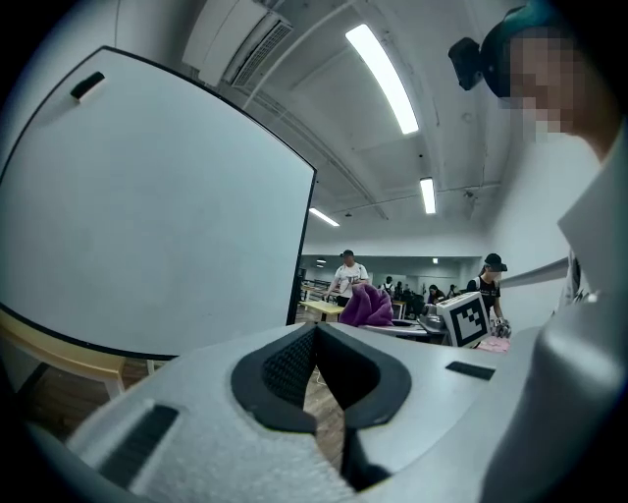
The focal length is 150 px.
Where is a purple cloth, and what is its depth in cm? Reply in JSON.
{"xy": [369, 307], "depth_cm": 22.1}
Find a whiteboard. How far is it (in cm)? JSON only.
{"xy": [186, 257], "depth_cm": 34.4}
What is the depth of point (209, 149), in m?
0.367
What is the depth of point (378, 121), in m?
1.695
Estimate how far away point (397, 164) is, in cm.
240.2
